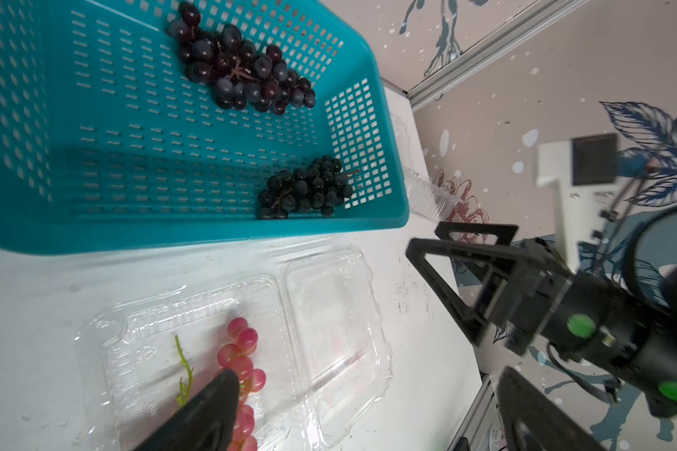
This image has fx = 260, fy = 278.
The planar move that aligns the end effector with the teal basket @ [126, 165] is 206 mm left and 32 mm up.
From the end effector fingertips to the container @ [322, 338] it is 260 mm.
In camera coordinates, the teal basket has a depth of 226 mm.
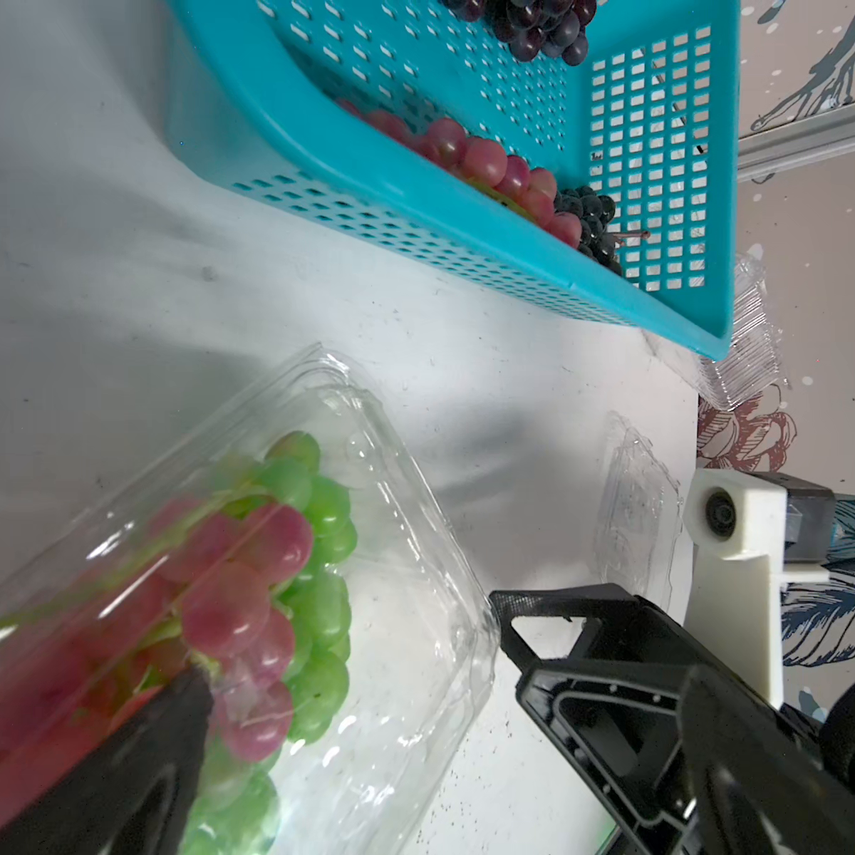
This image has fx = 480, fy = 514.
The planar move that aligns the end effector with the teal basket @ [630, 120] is 139 mm right and 111 mm up.
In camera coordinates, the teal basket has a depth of 350 mm.
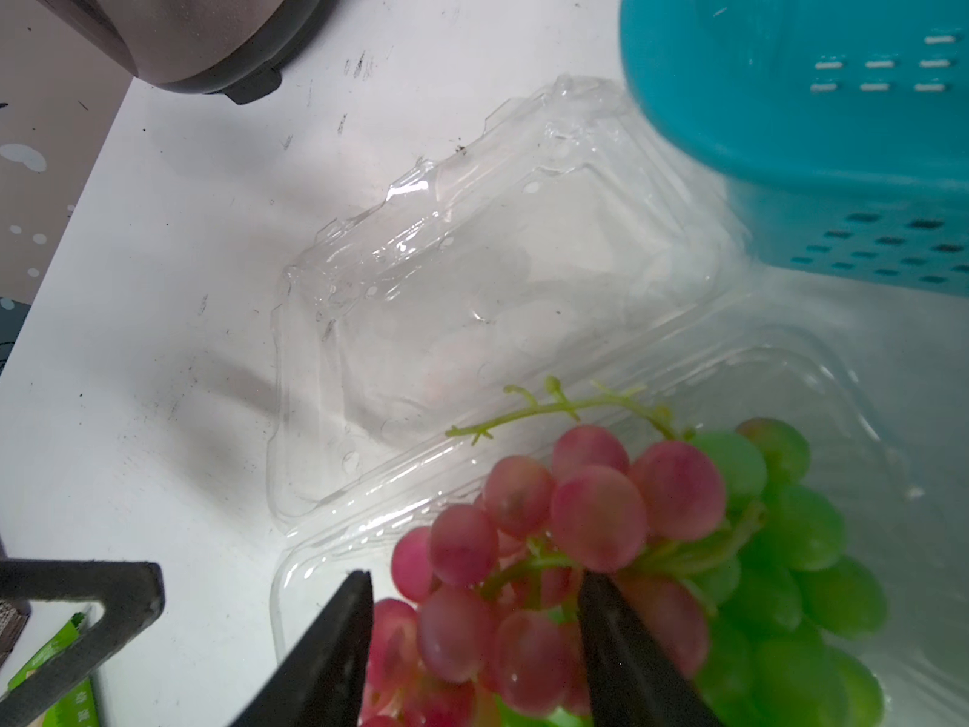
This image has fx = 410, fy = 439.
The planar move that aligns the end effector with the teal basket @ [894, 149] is 53 mm right and 87 mm up.
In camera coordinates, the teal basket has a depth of 52 mm.
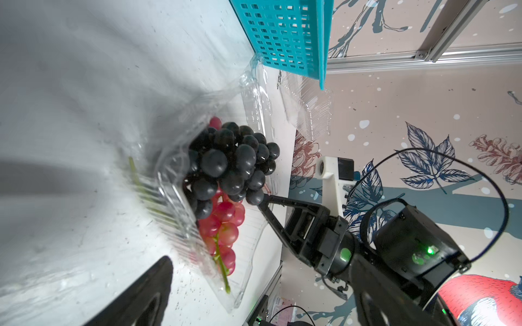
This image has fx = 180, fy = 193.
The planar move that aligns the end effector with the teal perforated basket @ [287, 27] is 31 mm right and 119 mm up.
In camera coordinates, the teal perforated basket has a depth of 207 mm.
